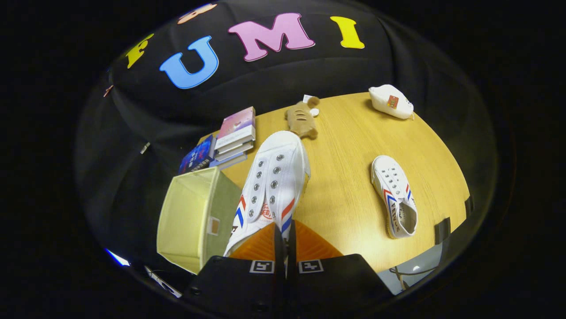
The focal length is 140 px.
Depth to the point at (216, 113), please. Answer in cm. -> approx. 72.9 centimetres
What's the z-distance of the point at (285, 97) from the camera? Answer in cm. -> approx. 69.2 centimetres
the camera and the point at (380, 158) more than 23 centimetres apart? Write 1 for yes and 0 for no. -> 1
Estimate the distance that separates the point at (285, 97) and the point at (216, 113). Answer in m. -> approx. 0.408 metres
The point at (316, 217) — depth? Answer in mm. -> approx. 332 millimetres
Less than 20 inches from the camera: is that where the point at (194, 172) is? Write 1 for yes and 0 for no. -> 1
